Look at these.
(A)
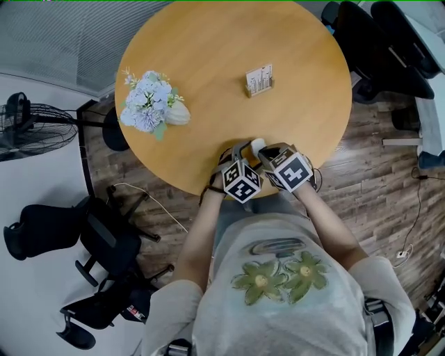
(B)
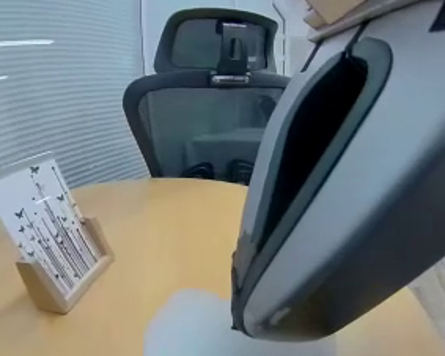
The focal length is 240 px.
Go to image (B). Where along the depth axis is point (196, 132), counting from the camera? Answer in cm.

69.5

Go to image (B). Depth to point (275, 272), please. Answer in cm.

6.2

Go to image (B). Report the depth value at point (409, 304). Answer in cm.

16.3

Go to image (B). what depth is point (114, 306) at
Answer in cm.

19.0

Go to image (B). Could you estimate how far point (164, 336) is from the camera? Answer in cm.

5.4

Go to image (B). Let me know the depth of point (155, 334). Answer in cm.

5.5

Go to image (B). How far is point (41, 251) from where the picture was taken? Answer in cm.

19.2

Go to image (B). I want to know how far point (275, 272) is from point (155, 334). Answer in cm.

4.0

